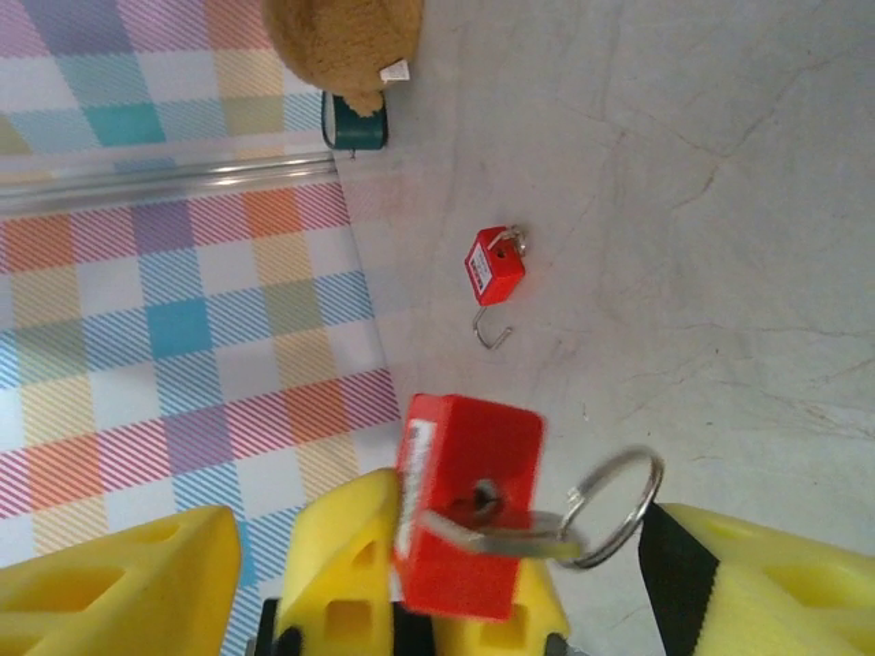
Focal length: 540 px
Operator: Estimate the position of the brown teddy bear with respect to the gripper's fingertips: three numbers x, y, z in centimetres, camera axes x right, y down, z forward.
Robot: (-7.8, -26.3, 33.3)
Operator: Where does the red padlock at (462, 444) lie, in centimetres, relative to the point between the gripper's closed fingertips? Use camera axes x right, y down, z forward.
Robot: (0.5, -1.1, 1.9)
